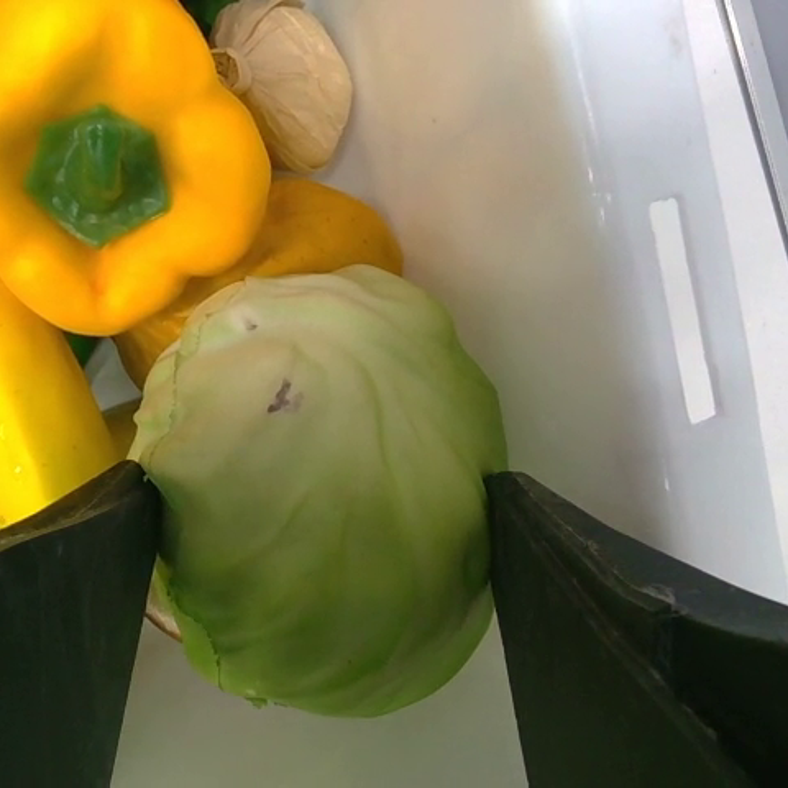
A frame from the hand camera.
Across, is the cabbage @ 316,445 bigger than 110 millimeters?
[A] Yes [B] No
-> [B] No
